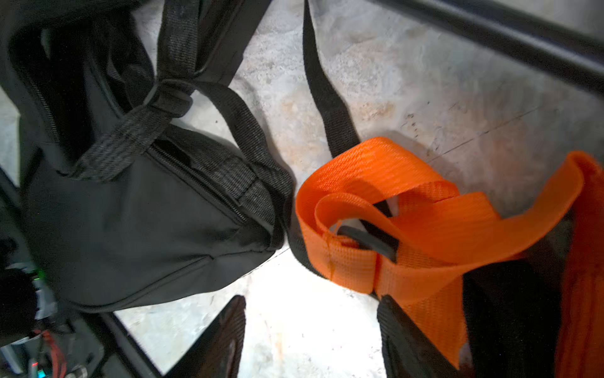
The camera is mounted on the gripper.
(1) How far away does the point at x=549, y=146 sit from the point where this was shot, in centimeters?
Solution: Roughly 13.7 cm.
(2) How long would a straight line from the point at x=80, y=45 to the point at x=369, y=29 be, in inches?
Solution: Roughly 10.2 in.
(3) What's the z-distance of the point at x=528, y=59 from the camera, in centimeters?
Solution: Roughly 14.1 cm.
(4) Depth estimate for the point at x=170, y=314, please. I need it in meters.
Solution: Roughly 0.187 m.
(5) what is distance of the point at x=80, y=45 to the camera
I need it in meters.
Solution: Roughly 0.194 m.
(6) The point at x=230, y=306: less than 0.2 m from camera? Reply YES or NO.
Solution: YES.
